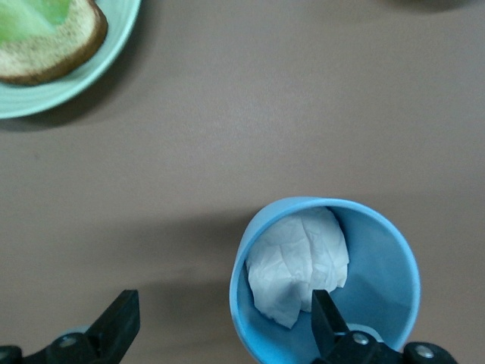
**Question:** If the robot was trying to centre the cup @ (377, 299), did its aim overshoot to the left?
**Answer:** yes

**Question:** If I flick the cup @ (377, 299) sideways toward whichever left-or-right border of the image is farthest, does it go right or left?
**Answer:** left

